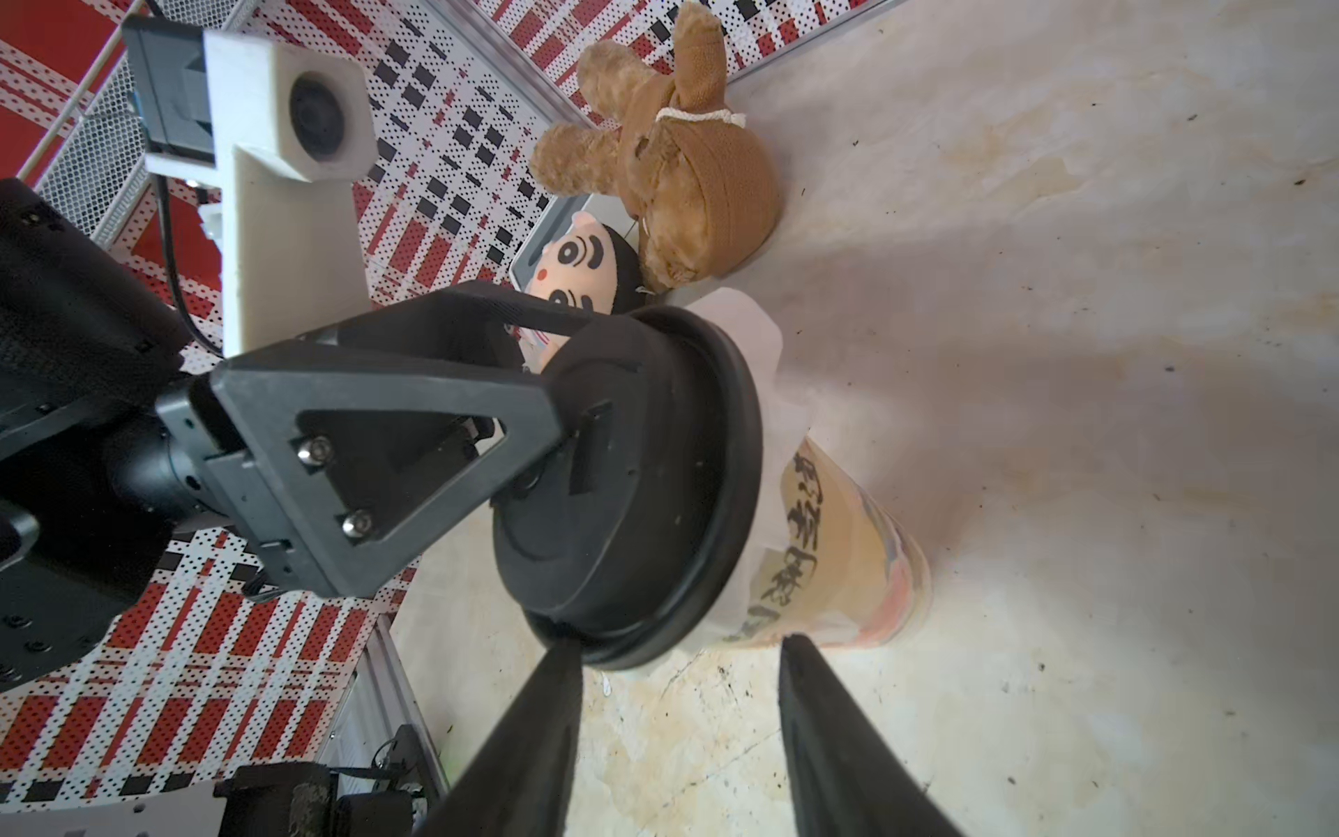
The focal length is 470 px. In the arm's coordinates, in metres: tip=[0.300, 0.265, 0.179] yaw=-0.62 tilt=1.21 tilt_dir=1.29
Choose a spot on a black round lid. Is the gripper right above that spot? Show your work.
Black round lid: pixel (621, 524)
Where the gripper would land: (941, 728)
Offset right in the image ≈ 0.000 m
Offset up in the image ≈ 0.024 m
Image right, in the arm's axes = (cos(yaw), sin(yaw)) = (cos(-0.62), sin(-0.62)) = (0.814, -0.581)
Image up, in the arm's axes = (-sin(yaw), cos(yaw)) = (0.581, 0.814)
Move = offset right · image right + offset up · image up = 0.000 · (0.814, -0.581) + 0.024 · (0.581, 0.814) = (0.014, 0.020) m
Target = tip + move = (0.300, 0.265) + (0.014, 0.020) = (0.314, 0.285) m
Distance to move = √(0.014² + 0.020²) = 0.024 m
Lined up (within 0.02 m)? 0.024 ≥ 0.02, so no
